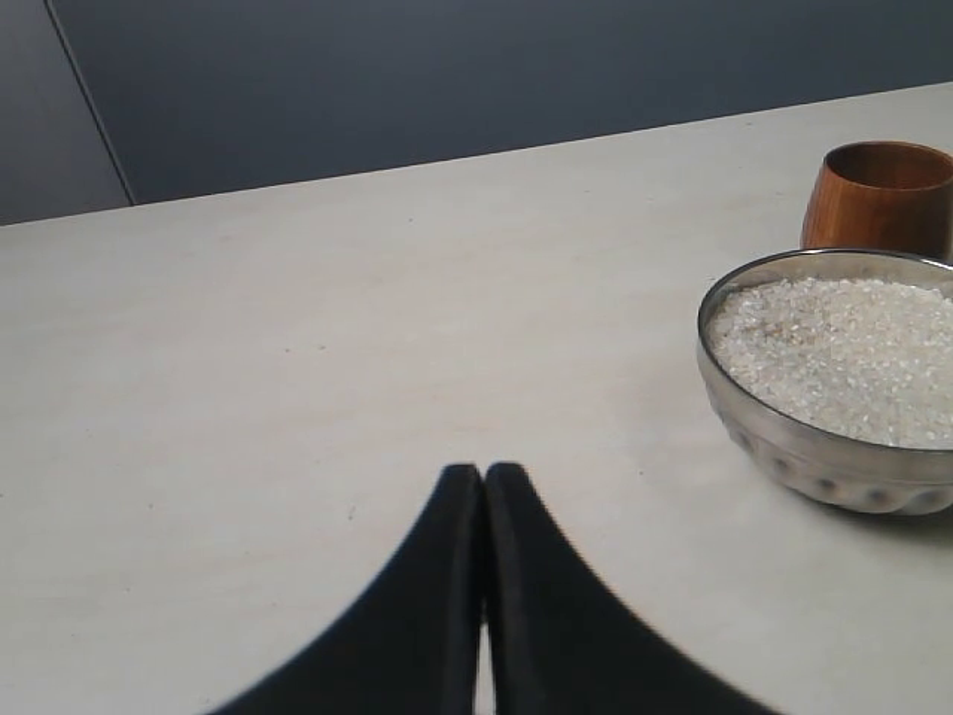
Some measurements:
fingertips to the bowl at pixel x=855, y=475: 20.2 cm.
sideways offset of the cup at pixel x=882, y=194 from fingertips: Right: 20.7 cm.
forward gap from the fingertips along the gripper's axis to the cup at pixel x=882, y=194: 27.6 cm.
